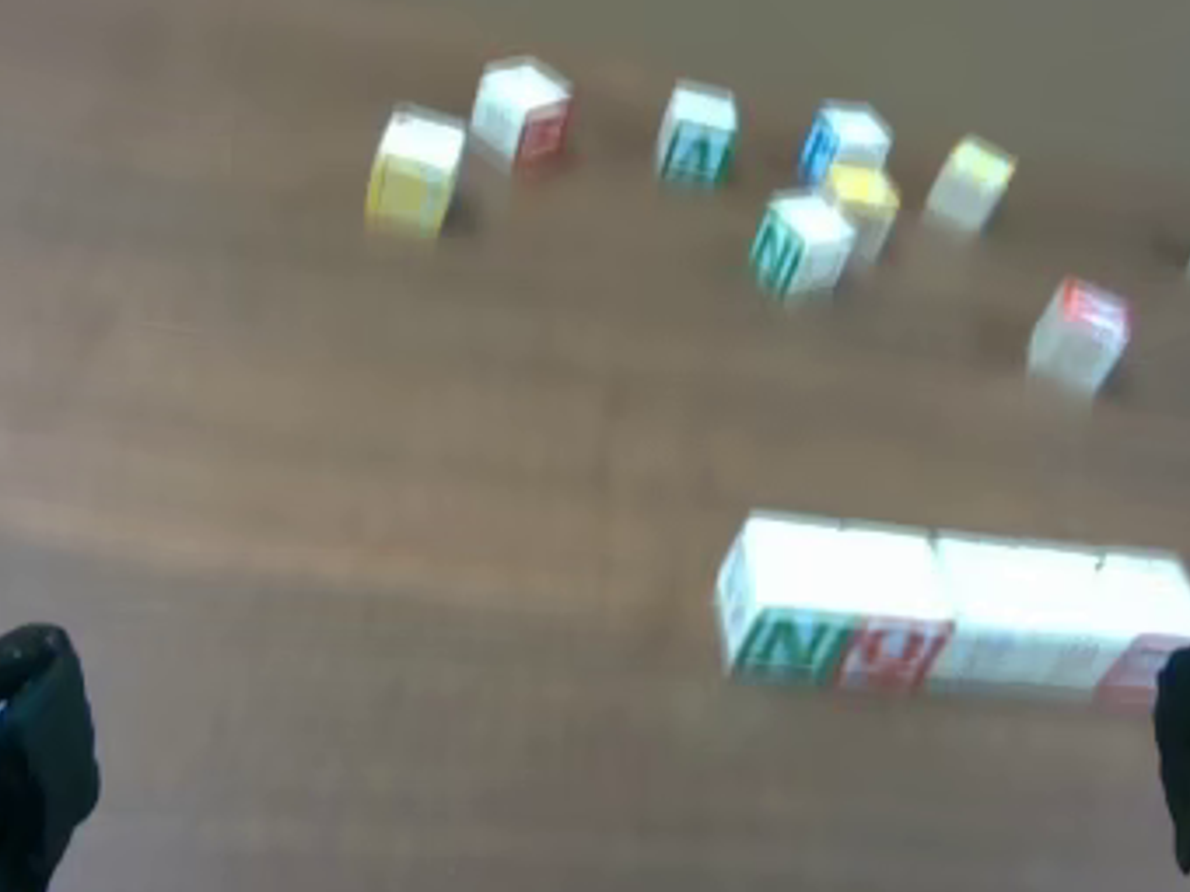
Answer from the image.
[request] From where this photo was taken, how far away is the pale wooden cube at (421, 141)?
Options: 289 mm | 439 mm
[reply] 439 mm
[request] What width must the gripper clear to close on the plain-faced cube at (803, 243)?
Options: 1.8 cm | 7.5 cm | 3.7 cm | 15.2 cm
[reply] 3.7 cm
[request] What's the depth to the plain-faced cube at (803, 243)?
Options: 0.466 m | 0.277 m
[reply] 0.466 m
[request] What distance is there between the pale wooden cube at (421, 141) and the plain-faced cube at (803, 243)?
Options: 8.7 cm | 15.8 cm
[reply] 15.8 cm
